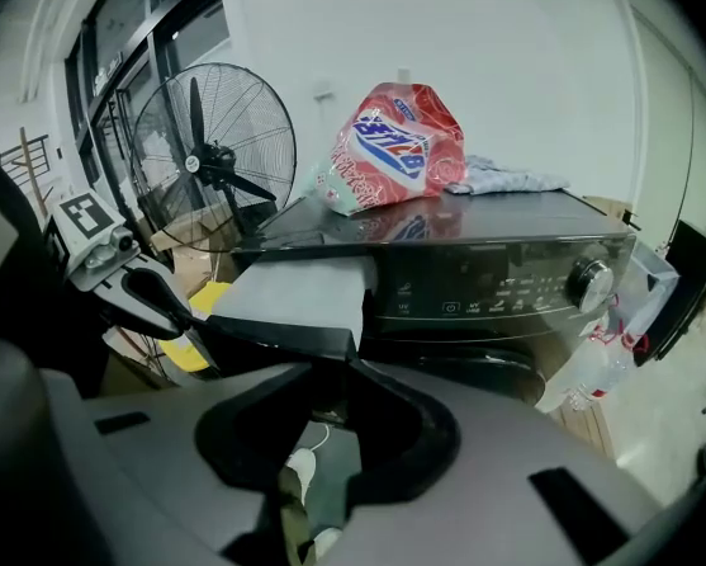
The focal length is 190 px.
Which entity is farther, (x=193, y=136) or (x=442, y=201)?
(x=193, y=136)

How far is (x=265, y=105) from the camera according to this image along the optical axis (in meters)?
0.471

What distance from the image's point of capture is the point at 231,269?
1138 millimetres

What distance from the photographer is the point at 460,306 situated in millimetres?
199

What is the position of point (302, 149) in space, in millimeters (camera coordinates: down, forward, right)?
(-626, 756, -228)

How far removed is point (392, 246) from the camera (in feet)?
0.594

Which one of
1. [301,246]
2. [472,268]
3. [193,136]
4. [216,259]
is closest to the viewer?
[472,268]

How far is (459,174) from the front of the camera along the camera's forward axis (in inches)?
10.94

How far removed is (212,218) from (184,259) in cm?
39.7

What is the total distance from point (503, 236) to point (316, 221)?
0.774 feet

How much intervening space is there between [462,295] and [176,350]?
0.794m

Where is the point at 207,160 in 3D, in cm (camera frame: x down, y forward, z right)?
(-45.8, 51.7, -54.0)

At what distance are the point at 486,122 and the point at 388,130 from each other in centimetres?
73.3

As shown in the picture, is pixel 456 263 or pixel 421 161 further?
pixel 421 161

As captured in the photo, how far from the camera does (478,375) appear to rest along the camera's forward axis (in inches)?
8.19

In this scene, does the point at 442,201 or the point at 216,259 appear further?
the point at 216,259

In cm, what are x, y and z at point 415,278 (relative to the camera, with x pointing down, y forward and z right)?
(-0.4, 19.3, 6.3)

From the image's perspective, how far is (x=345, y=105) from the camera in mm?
617

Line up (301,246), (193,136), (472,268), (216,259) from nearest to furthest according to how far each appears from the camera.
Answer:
(472,268)
(301,246)
(193,136)
(216,259)

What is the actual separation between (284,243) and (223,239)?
115.7 centimetres

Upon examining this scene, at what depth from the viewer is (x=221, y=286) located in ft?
2.399

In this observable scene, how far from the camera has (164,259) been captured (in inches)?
72.09

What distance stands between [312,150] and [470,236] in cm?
87.1
